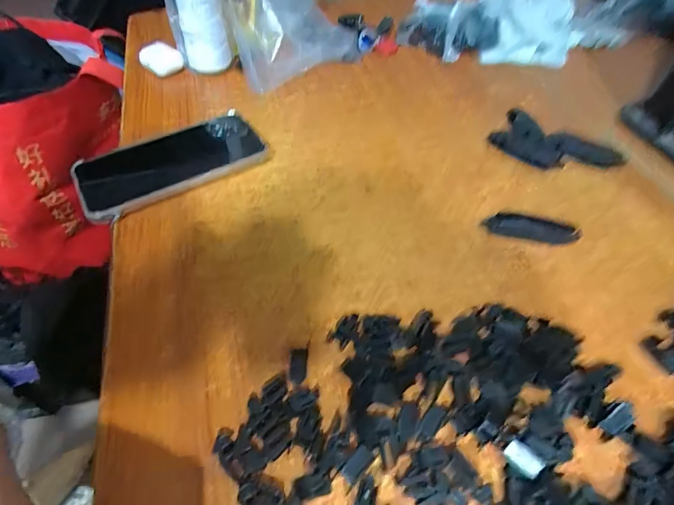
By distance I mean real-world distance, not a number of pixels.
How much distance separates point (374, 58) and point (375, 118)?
0.14 metres

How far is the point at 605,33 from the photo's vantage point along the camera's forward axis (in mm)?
566

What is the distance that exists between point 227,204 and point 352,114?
7.59 inches

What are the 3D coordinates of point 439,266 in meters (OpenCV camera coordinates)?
(0.082, 0.011, 0.315)

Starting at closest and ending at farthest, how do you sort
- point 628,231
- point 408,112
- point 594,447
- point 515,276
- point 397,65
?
1. point 594,447
2. point 515,276
3. point 628,231
4. point 408,112
5. point 397,65

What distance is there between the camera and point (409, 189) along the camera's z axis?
37.4 centimetres

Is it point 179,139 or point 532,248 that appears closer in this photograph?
point 532,248

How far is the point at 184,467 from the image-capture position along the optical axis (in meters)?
0.22

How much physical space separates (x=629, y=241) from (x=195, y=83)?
0.48 m

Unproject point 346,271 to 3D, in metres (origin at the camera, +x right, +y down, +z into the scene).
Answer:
(0.008, 0.015, 0.311)

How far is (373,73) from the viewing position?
20.02 inches

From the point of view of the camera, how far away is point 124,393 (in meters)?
0.25

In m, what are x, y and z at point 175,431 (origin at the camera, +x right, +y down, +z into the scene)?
(-0.095, 0.106, 0.233)

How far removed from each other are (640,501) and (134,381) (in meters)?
0.30

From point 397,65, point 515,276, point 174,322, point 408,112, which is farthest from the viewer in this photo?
point 397,65

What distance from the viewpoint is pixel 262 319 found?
0.28m

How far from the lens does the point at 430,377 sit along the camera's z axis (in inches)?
10.04

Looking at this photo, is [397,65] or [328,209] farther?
[397,65]

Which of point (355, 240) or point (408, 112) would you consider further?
point (408, 112)

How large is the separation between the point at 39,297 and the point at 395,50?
0.61 meters

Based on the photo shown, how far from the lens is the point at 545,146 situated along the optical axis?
40.6cm

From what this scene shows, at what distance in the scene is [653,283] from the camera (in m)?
0.31

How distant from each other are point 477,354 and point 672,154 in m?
0.34
